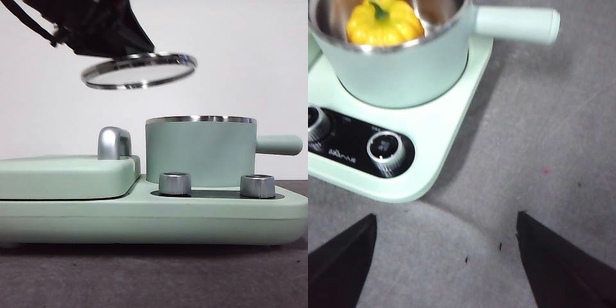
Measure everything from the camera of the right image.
Is the yellow pumpkin at (383, 24) at a distance of less than 100 millimeters from the tips of the gripper fingers? Reply YES or NO. NO
How much more must the gripper move forward for its fingers to be level with the steamer at (403, 67)? A rough figure will do. Tell me briefly. 157 millimeters along the approach axis.
Is the steamer at (403, 67) found on the right side of the jaws from the camera's view? Reply YES or NO. NO
